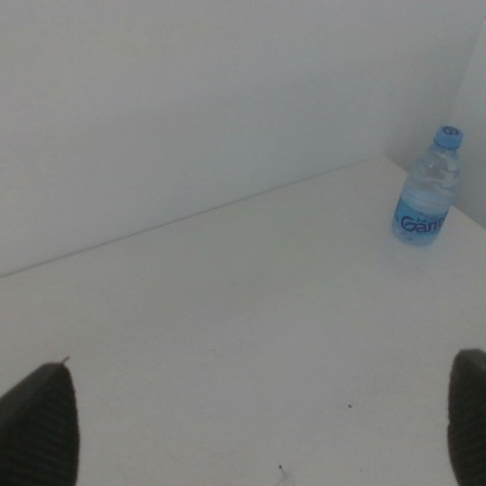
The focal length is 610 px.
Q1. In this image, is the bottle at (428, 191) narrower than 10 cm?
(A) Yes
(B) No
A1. (A)

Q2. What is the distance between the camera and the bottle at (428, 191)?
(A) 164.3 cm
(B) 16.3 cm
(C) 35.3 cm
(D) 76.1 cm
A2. (D)

